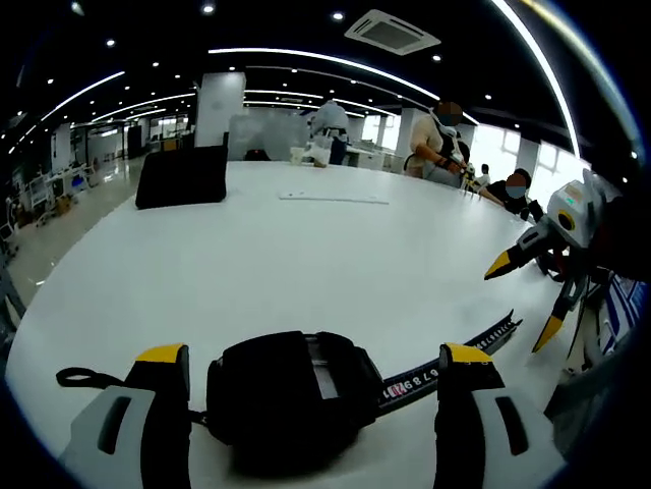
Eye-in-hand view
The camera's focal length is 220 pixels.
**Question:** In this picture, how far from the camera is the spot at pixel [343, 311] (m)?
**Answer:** From the viewpoint of this photo, the spot at pixel [343, 311] is 0.223 m away.

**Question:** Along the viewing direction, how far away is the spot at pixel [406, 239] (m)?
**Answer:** The camera is separated from the spot at pixel [406, 239] by 0.403 m.

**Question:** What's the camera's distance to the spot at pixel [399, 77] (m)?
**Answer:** The spot at pixel [399, 77] sits 3.149 m from the camera.

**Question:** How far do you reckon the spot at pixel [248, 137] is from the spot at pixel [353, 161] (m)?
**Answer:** The real-world distance between the spot at pixel [248, 137] and the spot at pixel [353, 161] is approximately 2.587 m.

